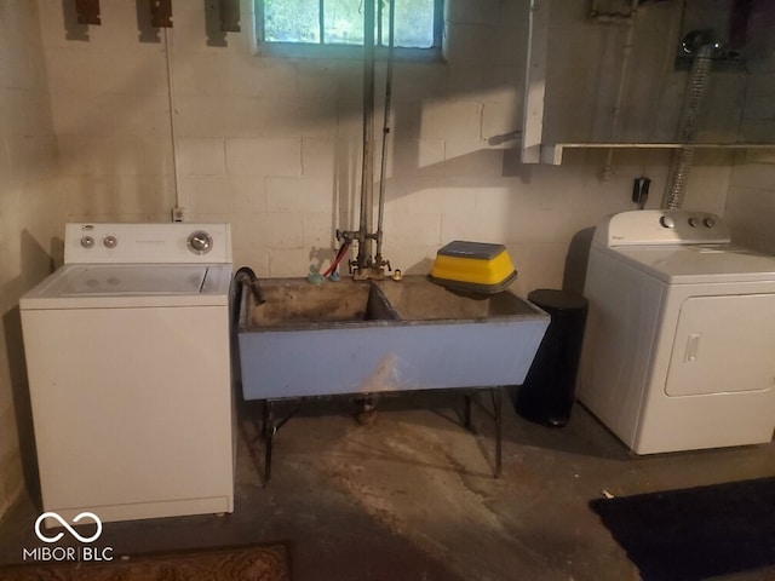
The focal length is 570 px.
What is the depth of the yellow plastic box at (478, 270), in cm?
242.8
